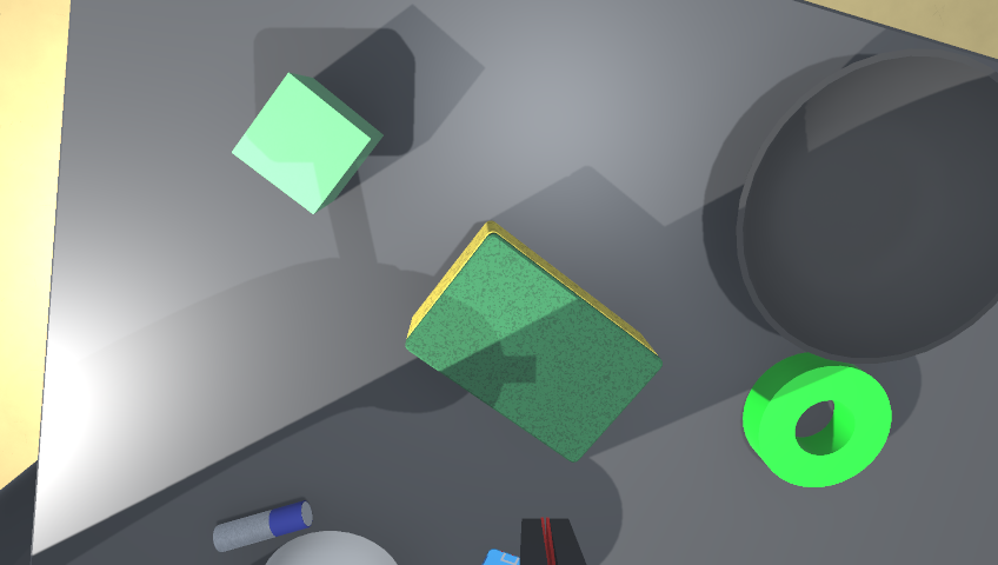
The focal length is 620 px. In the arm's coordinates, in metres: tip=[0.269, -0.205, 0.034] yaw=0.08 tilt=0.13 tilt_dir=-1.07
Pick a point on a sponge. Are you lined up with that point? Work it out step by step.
Sponge: pixel (531, 344)
Going straight down, the gripper lands at: (512, 362)
Offset right in the image ≈ 0.009 m
Offset up in the image ≈ 0.009 m
Image right, in the arm's axes = (cos(yaw), sin(yaw)) = (cos(0.08), sin(0.08)) = (0.997, 0.080)
Image up, in the arm's axes = (-sin(yaw), cos(yaw)) = (-0.080, 0.997)
Move = offset right × image right + offset up × image up = 0.009 × (0.997, 0.080) + 0.009 × (-0.080, 0.997) = (0.008, 0.010) m
New position = tip + move = (0.269, -0.205) + (0.008, 0.010) = (0.277, -0.195) m
Distance to move = √(0.008² + 0.010²) = 0.013 m
Lined up (within 0.02 m)? 0.013 < 0.02, so yes
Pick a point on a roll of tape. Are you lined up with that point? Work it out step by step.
Roll of tape: pixel (836, 440)
Going straight down, the gripper lands at: (512, 362)
Offset right in the image ≈ 0.176 m
Offset up in the image ≈ -0.061 m
Image right, in the arm's axes = (cos(yaw), sin(yaw)) = (cos(0.08), sin(0.08)) = (0.997, 0.080)
Image up, in the arm's axes = (-sin(yaw), cos(yaw)) = (-0.080, 0.997)
Move = offset right × image right + offset up × image up = 0.176 × (0.997, 0.080) + (-0.061) × (-0.080, 0.997) = (0.180, -0.047) m
New position = tip + move = (0.269, -0.205) + (0.180, -0.047) = (0.449, -0.252) m
Distance to move = √(0.180² + (-0.047)²) = 0.186 m
Lined up (within 0.02 m)? 0.186 ≥ 0.02, so no
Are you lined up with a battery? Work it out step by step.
Battery: pixel (263, 526)
Going straight down, the gripper lands at: (512, 362)
Offset right in the image ≈ -0.131 m
Offset up in the image ≈ -0.099 m
Image right, in the arm's axes = (cos(yaw), sin(yaw)) = (cos(0.08), sin(0.08)) = (0.997, 0.080)
Image up, in the arm's axes = (-sin(yaw), cos(yaw)) = (-0.080, 0.997)
Move = offset right × image right + offset up × image up = -0.131 × (0.997, 0.080) + (-0.099) × (-0.080, 0.997) = (-0.123, -0.109) m
New position = tip + move = (0.269, -0.205) + (-0.123, -0.109) = (0.146, -0.314) m
Distance to move = √((-0.123)² + (-0.109)²) = 0.164 m
Lined up (within 0.02 m)? 0.164 ≥ 0.02, so no
